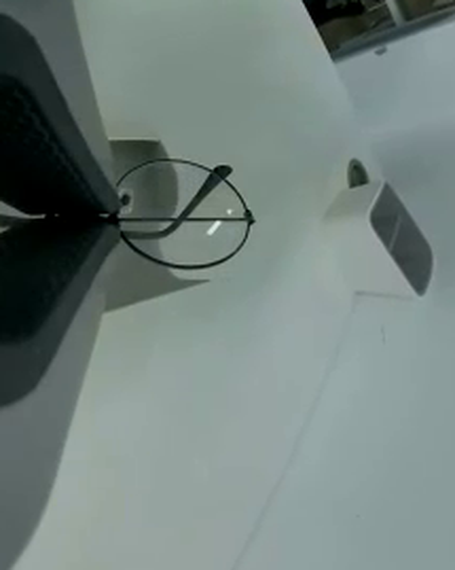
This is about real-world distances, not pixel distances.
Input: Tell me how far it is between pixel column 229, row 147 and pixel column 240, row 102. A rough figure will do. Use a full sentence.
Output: The 3D distance between pixel column 229, row 147 and pixel column 240, row 102 comes to 47 millimetres.
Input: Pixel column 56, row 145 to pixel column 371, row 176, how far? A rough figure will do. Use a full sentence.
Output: From pixel column 56, row 145 to pixel column 371, row 176 it is 450 millimetres.
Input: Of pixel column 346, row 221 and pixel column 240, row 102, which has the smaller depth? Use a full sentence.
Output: For pixel column 346, row 221 versus pixel column 240, row 102, closer to the camera is pixel column 240, row 102.
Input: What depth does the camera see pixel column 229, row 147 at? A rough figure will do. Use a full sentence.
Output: The picture puts pixel column 229, row 147 at a depth of 244 millimetres.
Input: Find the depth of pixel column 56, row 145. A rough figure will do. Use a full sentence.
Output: Pixel column 56, row 145 sits 72 millimetres from the camera.
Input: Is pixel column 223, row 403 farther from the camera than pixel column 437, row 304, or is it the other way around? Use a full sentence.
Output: Between pixel column 223, row 403 and pixel column 437, row 304, the object deeper in the scene is pixel column 437, row 304.
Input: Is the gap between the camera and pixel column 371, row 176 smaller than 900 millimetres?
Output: yes
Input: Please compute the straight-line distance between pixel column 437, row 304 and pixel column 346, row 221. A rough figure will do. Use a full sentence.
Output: Going straight from pixel column 437, row 304 to pixel column 346, row 221 covers 133 millimetres.
